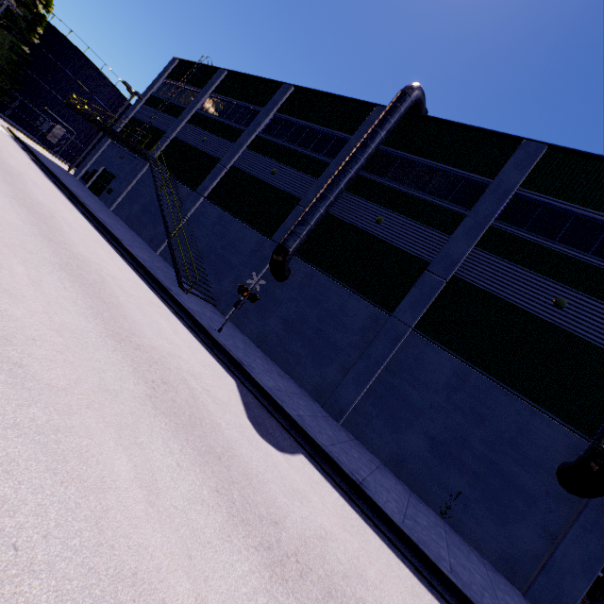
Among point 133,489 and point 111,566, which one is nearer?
point 111,566

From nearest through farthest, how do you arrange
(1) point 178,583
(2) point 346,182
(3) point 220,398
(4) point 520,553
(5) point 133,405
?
(1) point 178,583, (5) point 133,405, (3) point 220,398, (4) point 520,553, (2) point 346,182

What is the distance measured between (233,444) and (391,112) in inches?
651

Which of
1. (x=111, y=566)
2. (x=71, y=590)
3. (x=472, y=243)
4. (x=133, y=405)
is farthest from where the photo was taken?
(x=472, y=243)

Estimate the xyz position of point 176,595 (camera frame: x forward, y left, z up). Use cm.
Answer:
(269, 112, -261)

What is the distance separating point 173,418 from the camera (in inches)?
200

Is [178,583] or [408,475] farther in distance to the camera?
[408,475]

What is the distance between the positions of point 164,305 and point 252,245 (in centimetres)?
757

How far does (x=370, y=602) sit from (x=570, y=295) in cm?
1199

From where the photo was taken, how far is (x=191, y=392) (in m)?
6.40

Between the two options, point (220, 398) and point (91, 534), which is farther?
point (220, 398)

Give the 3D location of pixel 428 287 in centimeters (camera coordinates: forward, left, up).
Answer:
(1282, -539, 62)

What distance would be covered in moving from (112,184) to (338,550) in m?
30.0

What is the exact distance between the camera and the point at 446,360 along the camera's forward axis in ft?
38.8

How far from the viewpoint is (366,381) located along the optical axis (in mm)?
12422

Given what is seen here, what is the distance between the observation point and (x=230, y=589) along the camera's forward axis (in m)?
3.10

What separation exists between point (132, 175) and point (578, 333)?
29.6m

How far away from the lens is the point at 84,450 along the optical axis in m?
3.36

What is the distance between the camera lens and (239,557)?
11.6ft

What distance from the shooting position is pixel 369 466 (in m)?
9.79

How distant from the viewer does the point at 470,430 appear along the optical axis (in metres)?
10.8

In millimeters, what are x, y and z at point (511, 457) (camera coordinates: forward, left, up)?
(10102, -7024, -5193)

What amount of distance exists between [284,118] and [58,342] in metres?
20.5
